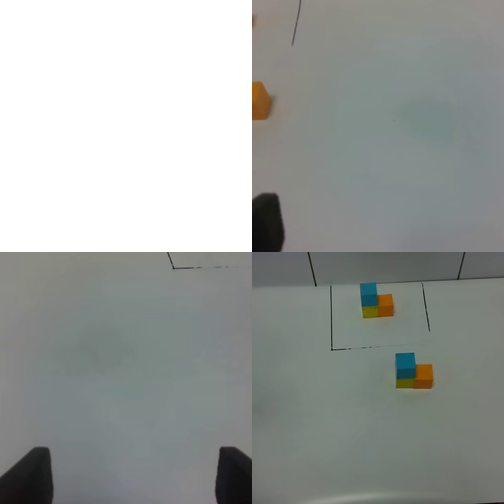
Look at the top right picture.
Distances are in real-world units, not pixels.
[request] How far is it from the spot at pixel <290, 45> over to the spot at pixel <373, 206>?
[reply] 409 mm
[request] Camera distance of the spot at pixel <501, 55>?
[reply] 514 mm
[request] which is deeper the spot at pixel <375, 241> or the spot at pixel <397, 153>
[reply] the spot at pixel <397, 153>
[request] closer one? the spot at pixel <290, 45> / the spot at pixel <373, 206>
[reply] the spot at pixel <373, 206>
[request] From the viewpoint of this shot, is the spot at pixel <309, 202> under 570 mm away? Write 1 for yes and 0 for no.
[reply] 1
